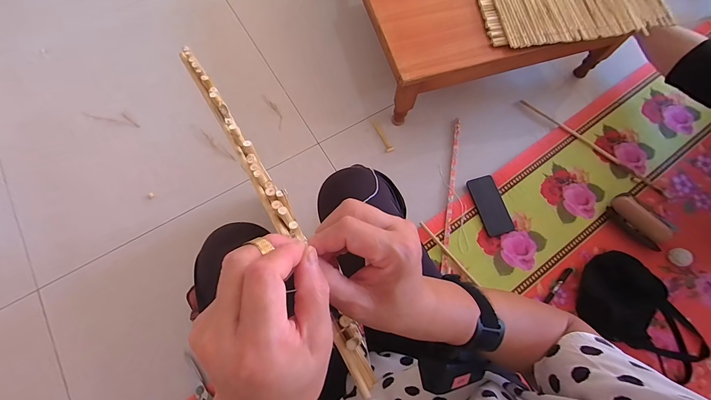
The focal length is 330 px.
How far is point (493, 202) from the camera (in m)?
0.894
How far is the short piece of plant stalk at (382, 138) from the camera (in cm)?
98.4
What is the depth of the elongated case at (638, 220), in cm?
87.4
